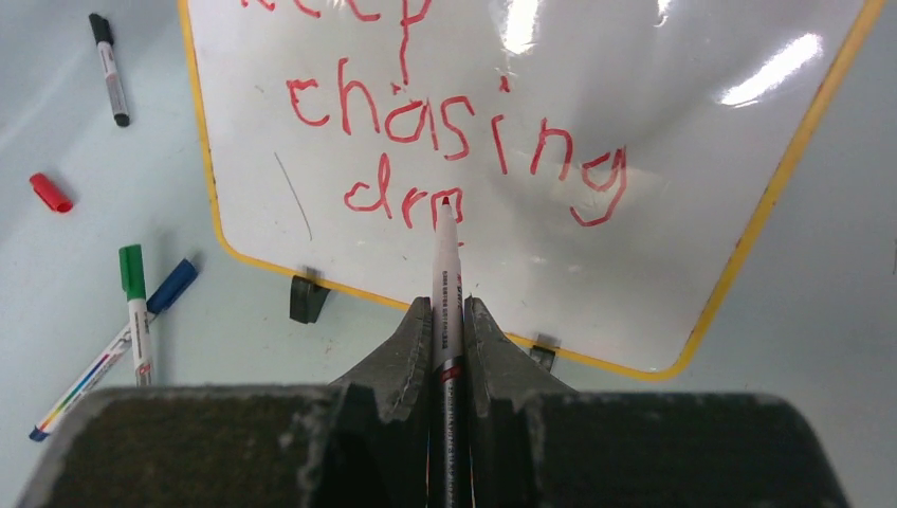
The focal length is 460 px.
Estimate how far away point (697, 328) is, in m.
0.24
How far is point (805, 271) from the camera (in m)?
0.29
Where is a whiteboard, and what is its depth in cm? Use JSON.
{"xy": [596, 119], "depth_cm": 20.6}
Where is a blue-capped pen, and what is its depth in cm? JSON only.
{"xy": [182, 275], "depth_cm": 31.9}
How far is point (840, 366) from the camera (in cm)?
26.8
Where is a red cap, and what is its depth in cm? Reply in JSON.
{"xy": [51, 195], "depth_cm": 35.6}
